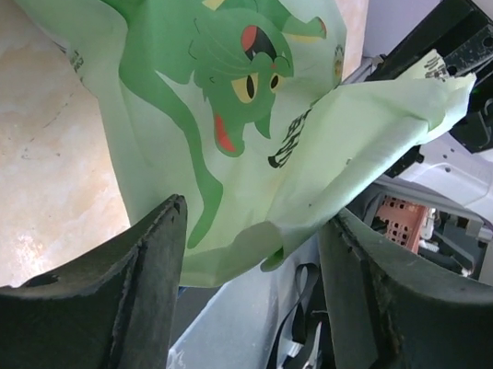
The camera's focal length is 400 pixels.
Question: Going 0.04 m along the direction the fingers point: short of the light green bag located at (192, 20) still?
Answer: Yes

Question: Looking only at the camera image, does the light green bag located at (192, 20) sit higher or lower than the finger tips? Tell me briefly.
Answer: In the camera image, the light green bag located at (192, 20) appears higher than the finger tips.

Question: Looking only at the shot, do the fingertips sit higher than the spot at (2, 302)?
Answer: Yes.

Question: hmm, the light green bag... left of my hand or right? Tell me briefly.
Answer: Left.

